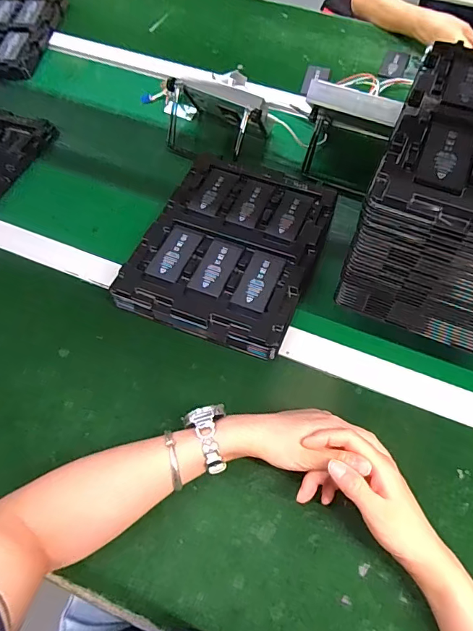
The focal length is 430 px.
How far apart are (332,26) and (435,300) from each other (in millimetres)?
774

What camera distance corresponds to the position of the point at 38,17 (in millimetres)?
885

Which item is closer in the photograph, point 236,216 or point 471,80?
point 471,80

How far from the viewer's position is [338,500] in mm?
436

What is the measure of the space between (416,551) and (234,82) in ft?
2.519

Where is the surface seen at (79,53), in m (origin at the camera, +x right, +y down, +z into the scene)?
(-0.309, -0.523, 0.869)

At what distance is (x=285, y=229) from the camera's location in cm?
58.6

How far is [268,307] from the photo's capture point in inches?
20.40

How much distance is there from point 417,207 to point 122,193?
46.0 cm

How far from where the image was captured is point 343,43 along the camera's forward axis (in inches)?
34.39

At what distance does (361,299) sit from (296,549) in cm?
26.1

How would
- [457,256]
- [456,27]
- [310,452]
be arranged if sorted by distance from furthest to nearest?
[456,27] > [310,452] > [457,256]

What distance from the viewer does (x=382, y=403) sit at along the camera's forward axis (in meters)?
0.486

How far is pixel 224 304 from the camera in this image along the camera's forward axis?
52.7 centimetres

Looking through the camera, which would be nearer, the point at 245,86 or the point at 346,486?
the point at 346,486

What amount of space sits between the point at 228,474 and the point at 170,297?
8.49 inches

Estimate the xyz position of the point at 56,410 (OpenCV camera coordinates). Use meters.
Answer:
(-0.203, 0.108, 0.511)

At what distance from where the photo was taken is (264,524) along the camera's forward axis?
43.7 centimetres

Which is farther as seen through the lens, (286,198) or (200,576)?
(286,198)

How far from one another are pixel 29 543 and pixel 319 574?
0.854ft

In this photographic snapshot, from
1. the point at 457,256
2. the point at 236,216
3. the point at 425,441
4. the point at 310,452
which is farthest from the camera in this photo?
the point at 236,216

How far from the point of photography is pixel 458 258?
36.5 cm

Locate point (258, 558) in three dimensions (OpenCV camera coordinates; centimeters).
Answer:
(2.3, 23.5, 42.3)
